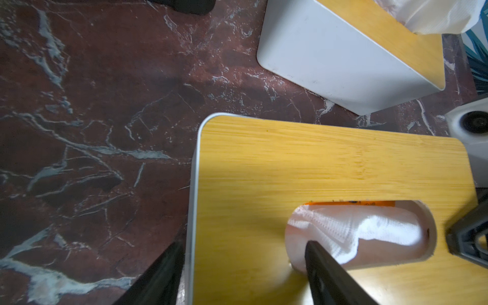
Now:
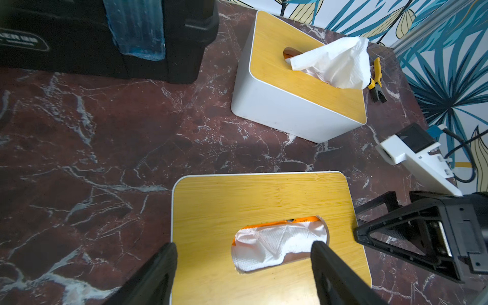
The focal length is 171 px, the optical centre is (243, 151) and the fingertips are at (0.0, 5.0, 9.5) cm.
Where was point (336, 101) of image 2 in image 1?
[410, 52]
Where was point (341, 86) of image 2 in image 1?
[424, 29]
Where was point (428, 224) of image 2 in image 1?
out of view
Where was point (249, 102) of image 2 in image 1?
[288, 42]
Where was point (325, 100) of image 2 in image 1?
[398, 47]
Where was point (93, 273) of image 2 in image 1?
[69, 261]
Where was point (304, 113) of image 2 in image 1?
[363, 66]
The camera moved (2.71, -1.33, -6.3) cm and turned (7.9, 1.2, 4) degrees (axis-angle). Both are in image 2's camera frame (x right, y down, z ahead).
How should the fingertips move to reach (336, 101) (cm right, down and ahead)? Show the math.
Same point in image 1: (410, 52)
Lens distortion: small
With the camera's turn undone = (410, 52) rotated by (-7.9, -1.2, -4) degrees = (386, 73)
Disparity in x = 386 − 336 = 50 px
Pixels from centre = 386 − 243 = 143 px
Depth = (focal length × move right − pixels from centre × move ahead) ÷ disparity = (171 × 2.71 − 143 × (-6.3)) ÷ 50 = (463.41 − (-900.9)) ÷ 50 = 1364.31 ÷ 50 = 27.3 cm
Right of the camera ≈ 14.8 cm
Down from the camera ≈ -7.5 cm
Offset = (right, down, depth) − fingertips = (14.8, -7.5, 27.3) − (0.0, 5.0, 9.5) = (14.8, -12.5, 17.8) cm
Between the fingers? no
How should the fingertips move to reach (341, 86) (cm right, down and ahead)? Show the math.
Same point in image 1: (424, 29)
Lens distortion: small
With the camera's turn undone = (424, 29) rotated by (-7.9, -1.2, -4) degrees = (395, 53)
Disparity in x = 395 − 341 = 54 px
Pixels from centre = 395 − 243 = 152 px
Depth = (focal length × move right − pixels from centre × move ahead) ÷ disparity = (171 × 2.71 − 152 × (-6.3)) ÷ 54 = (463.41 − (-957.6)) ÷ 54 = 1421.01 ÷ 54 = 26.3 cm
Right of the camera ≈ 15.1 cm
Down from the camera ≈ -9.5 cm
Offset = (right, down, depth) − fingertips = (15.1, -9.5, 26.3) − (0.0, 5.0, 9.5) = (15.1, -14.5, 16.8) cm
Between the fingers? no
